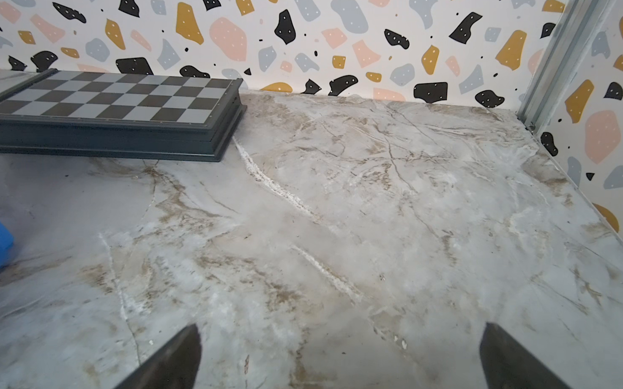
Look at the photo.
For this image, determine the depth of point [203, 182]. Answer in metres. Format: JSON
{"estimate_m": 0.299}

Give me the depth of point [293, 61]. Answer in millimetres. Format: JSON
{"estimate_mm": 454}

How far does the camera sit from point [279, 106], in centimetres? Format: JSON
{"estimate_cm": 41.5}

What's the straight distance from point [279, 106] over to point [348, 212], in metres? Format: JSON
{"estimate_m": 0.217}

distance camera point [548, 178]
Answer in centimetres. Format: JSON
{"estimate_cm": 29.7}

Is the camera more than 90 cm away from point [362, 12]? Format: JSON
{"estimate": false}

